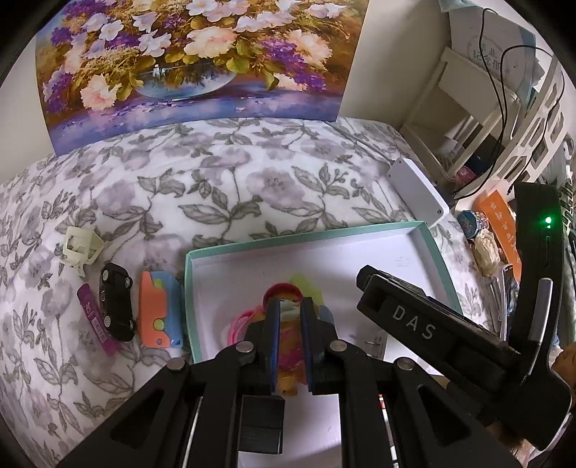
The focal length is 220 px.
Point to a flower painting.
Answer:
[198,54]

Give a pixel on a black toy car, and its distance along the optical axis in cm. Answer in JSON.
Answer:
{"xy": [117, 302], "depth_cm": 15.4}

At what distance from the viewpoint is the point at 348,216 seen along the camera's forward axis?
0.27m

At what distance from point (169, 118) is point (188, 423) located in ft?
1.33

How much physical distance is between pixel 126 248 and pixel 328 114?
39.6cm

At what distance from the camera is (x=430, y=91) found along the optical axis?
371 millimetres

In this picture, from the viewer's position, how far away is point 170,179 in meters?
0.24

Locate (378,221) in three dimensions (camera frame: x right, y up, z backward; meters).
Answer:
(0.125, 0.035, -0.281)

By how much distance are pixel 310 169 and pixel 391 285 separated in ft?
0.77

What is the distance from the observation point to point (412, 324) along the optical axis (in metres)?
0.08

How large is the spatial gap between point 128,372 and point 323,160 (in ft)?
1.15

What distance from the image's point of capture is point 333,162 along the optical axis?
30.5cm

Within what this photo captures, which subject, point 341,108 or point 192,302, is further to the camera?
point 341,108

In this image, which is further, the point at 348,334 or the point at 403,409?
the point at 348,334

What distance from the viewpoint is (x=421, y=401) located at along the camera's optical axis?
4.4 cm

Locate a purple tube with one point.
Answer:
[95,320]

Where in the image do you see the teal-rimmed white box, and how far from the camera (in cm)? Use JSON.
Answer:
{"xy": [306, 235], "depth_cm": 21.1}

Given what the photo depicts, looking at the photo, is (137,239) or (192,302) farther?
(137,239)

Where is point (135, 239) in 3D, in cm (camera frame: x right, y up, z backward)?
(-16.5, 0.9, -20.1)

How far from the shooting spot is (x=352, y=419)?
43mm

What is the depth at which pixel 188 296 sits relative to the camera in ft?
0.55
